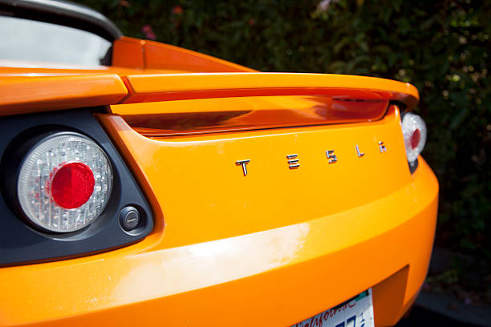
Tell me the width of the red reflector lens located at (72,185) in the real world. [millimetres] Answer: Around 67 mm.
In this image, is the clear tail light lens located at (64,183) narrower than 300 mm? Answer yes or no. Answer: Yes.
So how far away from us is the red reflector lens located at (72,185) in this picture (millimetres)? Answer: Around 911 mm.
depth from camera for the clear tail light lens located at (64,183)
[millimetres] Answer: Around 906 mm.
